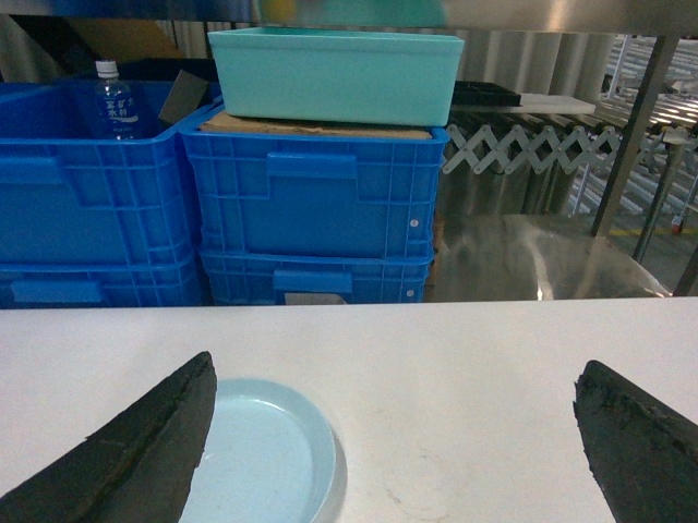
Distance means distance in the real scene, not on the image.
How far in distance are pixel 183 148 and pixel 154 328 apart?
0.22m

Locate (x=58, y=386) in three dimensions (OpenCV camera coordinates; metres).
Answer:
(-0.296, 0.114, 0.437)

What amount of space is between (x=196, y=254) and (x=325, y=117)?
24.6 centimetres

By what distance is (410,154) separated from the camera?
0.51 metres

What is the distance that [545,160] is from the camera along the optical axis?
55.21 inches

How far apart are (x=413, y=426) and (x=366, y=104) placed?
382 millimetres

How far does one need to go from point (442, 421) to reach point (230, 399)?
0.663 feet

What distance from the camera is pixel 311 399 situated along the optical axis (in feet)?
1.41

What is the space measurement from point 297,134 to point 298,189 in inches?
2.47

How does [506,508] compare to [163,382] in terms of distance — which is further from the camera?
[506,508]

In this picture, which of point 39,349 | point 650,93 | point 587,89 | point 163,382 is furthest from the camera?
point 587,89

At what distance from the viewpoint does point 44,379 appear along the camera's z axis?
444 millimetres

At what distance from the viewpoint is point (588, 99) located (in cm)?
184.3

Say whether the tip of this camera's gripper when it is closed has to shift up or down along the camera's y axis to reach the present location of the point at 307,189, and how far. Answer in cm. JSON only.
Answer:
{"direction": "up", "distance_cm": 12.3}

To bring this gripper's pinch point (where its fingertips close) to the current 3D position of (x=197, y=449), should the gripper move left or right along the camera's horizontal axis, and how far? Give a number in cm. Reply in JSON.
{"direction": "left", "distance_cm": 4.2}

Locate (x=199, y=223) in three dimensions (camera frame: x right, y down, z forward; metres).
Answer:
(-0.205, -0.065, 0.578)

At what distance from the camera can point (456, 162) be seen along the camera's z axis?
1.35 metres

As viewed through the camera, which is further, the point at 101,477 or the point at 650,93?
the point at 650,93

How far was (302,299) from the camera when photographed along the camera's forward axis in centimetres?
60.0

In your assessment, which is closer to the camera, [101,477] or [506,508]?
[101,477]

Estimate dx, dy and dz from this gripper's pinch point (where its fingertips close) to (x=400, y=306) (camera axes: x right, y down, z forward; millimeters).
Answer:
(51, 22, 470)

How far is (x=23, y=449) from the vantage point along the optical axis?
0.37m

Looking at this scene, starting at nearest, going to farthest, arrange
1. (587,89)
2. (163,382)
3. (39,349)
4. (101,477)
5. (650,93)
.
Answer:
(101,477) < (163,382) < (39,349) < (650,93) < (587,89)

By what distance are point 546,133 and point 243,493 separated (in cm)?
136.9

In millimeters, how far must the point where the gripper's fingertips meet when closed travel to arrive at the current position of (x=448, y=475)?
306

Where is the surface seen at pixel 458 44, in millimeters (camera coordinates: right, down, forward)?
(122, -268, 508)

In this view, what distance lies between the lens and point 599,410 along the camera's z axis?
9.1 centimetres
